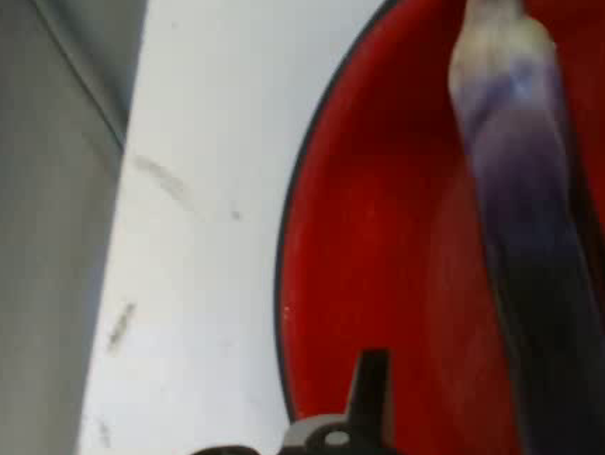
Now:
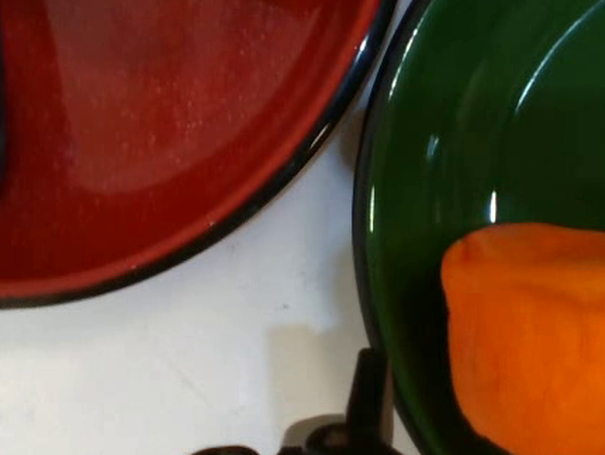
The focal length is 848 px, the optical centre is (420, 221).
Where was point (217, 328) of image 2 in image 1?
out of view
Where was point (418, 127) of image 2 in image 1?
out of view
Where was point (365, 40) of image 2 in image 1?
out of view
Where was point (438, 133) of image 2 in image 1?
out of view
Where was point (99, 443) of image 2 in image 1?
out of view
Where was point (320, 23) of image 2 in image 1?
out of view
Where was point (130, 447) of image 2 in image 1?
out of view
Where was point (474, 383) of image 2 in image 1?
out of view
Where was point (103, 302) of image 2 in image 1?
out of view
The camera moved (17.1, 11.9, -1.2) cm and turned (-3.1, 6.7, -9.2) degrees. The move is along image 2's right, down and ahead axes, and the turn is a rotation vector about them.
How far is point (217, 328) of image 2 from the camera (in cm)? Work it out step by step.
In image 1: out of view, so can't triangulate
Estimated depth ≈ 26.9 cm
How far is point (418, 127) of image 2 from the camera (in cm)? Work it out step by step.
In image 1: out of view, so can't triangulate
Estimated depth ≈ 23.9 cm
